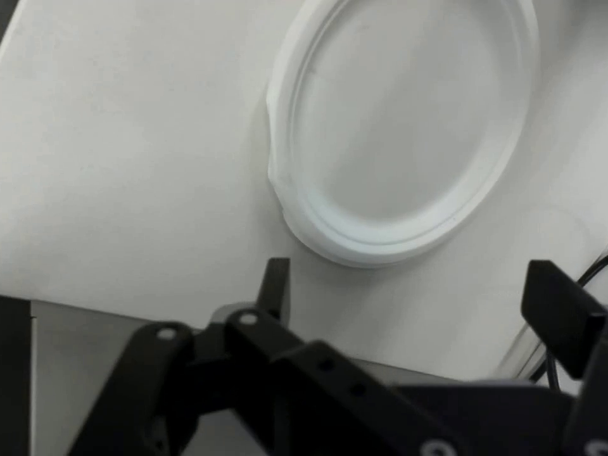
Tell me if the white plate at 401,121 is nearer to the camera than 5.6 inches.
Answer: no
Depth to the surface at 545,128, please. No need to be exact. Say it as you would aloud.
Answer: sixteen inches
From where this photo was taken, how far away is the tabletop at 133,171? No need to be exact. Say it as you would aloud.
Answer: ten inches
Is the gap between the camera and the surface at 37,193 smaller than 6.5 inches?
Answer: no
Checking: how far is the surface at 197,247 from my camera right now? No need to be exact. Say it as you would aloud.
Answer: twelve inches
